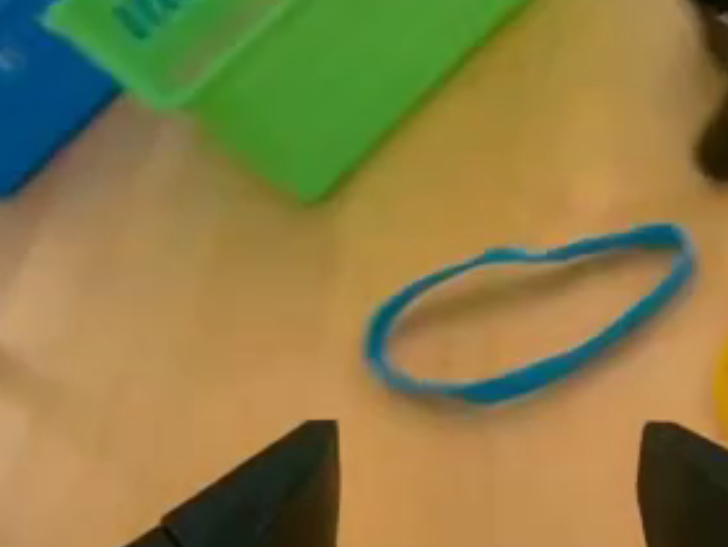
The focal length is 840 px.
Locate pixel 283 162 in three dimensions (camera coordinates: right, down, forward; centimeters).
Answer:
(-2.1, -2.9, 22.4)

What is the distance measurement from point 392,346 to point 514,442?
0.042m

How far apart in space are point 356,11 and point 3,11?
0.160 meters

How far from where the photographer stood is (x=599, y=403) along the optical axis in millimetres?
159

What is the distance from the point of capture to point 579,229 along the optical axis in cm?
18.8

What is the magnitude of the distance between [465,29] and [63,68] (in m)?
0.172

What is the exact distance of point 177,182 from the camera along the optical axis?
11.32 inches

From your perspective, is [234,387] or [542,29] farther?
[542,29]

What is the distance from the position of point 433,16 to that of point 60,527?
0.165 m

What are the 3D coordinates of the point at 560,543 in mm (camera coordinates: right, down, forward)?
(35, 48, 146)

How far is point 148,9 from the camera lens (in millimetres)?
287

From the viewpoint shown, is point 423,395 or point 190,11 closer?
point 423,395

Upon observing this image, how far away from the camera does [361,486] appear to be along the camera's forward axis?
17.5cm

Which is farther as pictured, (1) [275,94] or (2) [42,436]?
(2) [42,436]

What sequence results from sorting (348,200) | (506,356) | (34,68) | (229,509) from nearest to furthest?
(229,509), (506,356), (348,200), (34,68)

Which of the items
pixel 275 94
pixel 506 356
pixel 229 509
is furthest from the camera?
pixel 275 94

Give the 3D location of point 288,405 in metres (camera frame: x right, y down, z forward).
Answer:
(-0.018, 0.031, 0.199)

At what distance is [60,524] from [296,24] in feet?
0.450

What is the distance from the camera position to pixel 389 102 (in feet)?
0.773

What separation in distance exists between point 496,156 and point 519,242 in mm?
32

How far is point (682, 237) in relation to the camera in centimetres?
16.9

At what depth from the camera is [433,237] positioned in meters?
0.210

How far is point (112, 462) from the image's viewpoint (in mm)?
218
